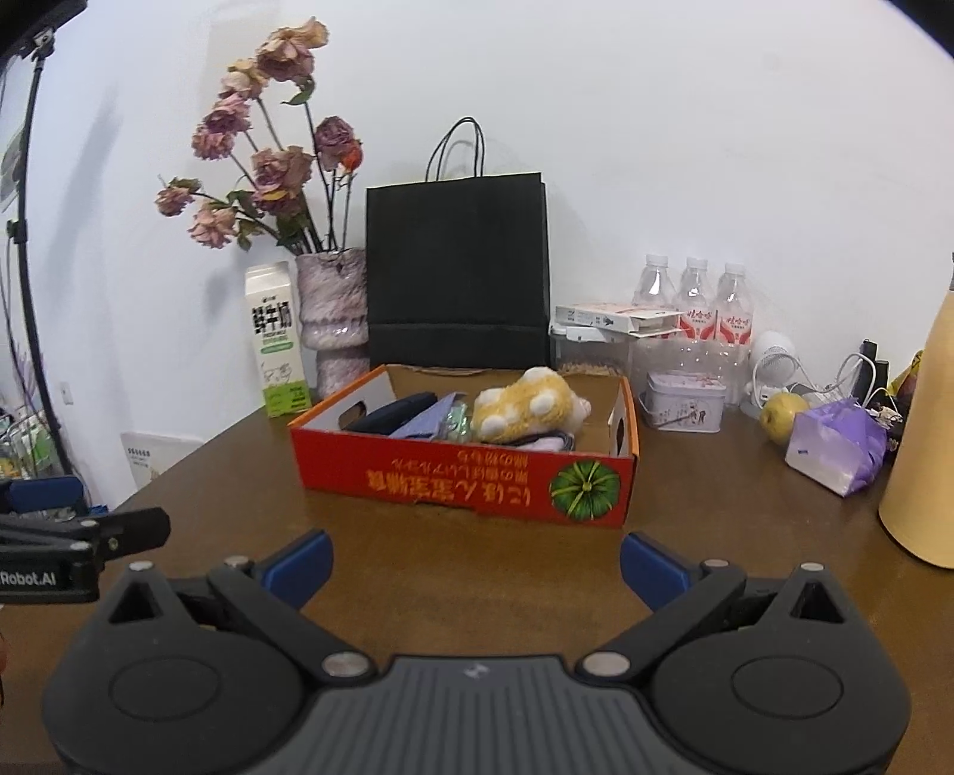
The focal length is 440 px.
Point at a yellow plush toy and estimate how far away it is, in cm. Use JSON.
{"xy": [525, 406], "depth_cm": 42.1}
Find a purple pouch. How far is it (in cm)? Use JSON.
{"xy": [835, 448], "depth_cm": 37.0}
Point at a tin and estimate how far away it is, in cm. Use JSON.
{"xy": [686, 400], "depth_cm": 52.4}
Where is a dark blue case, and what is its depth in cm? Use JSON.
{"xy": [391, 415], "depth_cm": 48.2}
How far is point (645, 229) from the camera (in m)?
0.575
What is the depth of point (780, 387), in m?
0.557
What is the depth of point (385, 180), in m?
0.627
